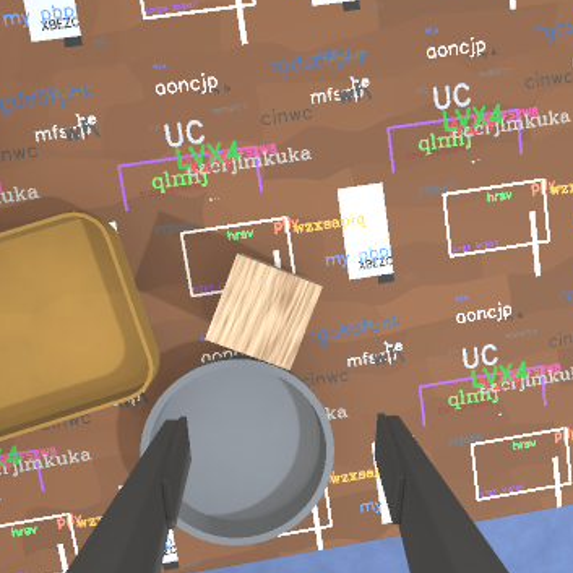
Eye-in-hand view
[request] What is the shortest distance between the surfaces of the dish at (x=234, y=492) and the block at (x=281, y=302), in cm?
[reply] 0.7
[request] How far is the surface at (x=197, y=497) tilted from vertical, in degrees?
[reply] 89
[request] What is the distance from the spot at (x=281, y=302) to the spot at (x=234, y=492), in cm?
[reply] 14.1
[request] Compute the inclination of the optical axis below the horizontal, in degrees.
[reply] 84
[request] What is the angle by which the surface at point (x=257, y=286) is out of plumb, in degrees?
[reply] 90
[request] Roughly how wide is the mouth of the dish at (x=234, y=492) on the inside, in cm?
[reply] 10.9
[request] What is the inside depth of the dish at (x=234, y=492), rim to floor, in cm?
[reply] 1.6
